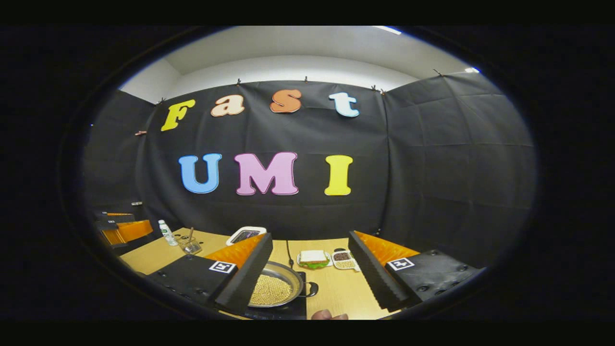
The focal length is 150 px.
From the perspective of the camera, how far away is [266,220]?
0.815 meters

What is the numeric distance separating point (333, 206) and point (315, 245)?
0.909 ft

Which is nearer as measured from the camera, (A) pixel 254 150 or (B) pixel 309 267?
(B) pixel 309 267

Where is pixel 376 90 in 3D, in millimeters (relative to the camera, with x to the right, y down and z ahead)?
(522, -815, 754)

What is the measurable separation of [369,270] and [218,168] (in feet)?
3.052

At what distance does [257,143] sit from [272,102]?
32.3cm

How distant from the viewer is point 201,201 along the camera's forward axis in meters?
0.771

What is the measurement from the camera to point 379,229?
882 millimetres

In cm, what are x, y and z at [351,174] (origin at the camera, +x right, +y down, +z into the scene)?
(25.3, -6.5, 82.0)

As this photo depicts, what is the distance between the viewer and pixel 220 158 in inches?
30.00

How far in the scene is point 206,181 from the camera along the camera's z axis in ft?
2.547

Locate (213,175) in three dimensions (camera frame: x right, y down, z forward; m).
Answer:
(-0.596, -0.064, 0.771)

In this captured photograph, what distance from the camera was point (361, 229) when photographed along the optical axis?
2.843ft

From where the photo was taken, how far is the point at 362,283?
1.153 feet

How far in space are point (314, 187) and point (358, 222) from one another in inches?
15.26

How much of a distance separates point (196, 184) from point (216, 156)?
0.908 feet

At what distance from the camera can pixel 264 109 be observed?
740mm

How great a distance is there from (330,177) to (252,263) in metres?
0.758

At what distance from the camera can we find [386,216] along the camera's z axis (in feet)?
2.786

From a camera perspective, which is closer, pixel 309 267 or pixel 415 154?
pixel 309 267

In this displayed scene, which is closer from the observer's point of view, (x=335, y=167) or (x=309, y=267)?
(x=309, y=267)
